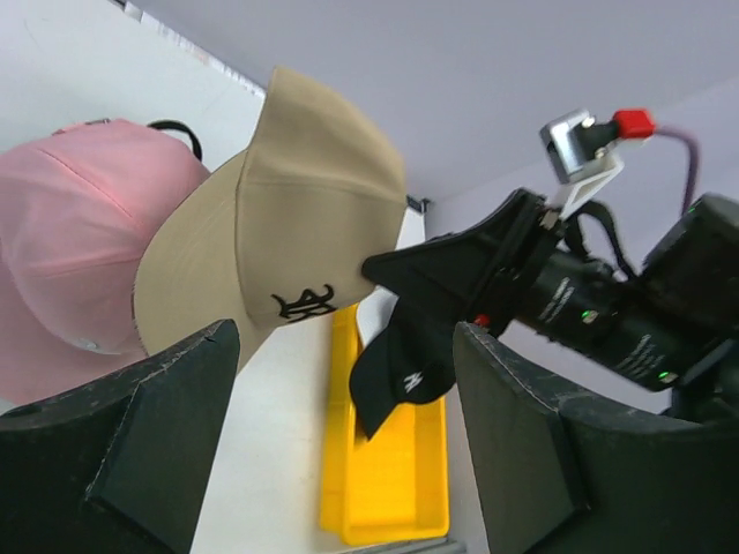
<question>If the pink hat at <88, 191> were shoved to the left across the picture, would it head toward the middle or the edge?</question>
<answer>The edge</answer>
<question>Counting pixel columns from the left edge, does the tan brim at <186, 293> come before the middle column?</question>
<answer>Yes</answer>
<question>To slide the pink hat at <88, 191> toward the centre of the photo, which side of it should I push, left or right?</question>
<answer>Left</answer>
<question>If you index the photo as a matrix with rows counted from the top, does the tan brim at <186, 293> sit in an earlier row than the pink hat at <88, 191>?</question>
<answer>No</answer>
<question>If this photo were printed on thin paper, held up to a light and viewed from the back, on which side would the tan brim at <186, 293> be: left or right?</question>
<answer>Right</answer>
